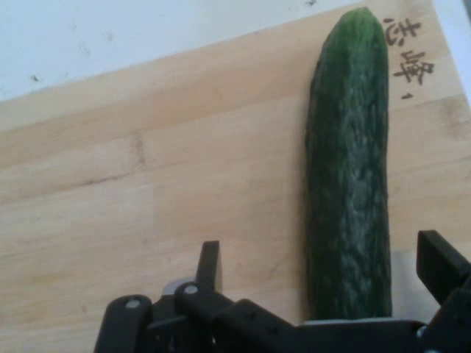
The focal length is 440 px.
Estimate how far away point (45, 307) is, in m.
0.247
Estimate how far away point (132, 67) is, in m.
0.279
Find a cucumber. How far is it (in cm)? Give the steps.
Pixel: (347, 226)
Edges: (307, 164), (385, 163)
Span in pixels = √((385 - 307)² + (164 - 163)²) = 78 px
Actual span ≈ 3.6 cm
Depth = focal length · actual span / span in pixels = 440 · 3.6 / 78 = 20.3 cm
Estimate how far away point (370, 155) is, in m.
0.202
